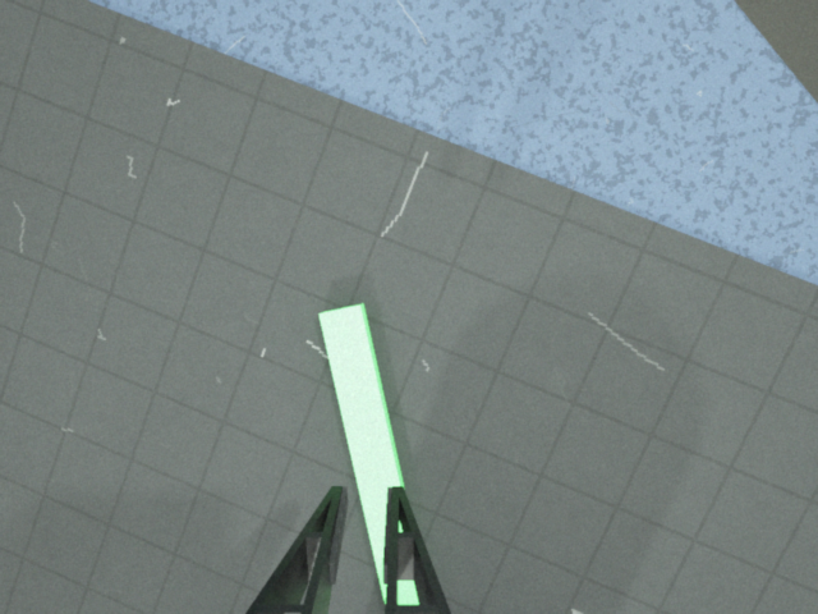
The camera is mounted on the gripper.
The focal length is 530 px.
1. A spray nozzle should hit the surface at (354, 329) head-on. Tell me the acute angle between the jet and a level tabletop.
90°
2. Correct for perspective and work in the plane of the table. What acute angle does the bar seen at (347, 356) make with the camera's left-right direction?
78°
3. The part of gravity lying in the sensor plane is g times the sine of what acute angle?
8°
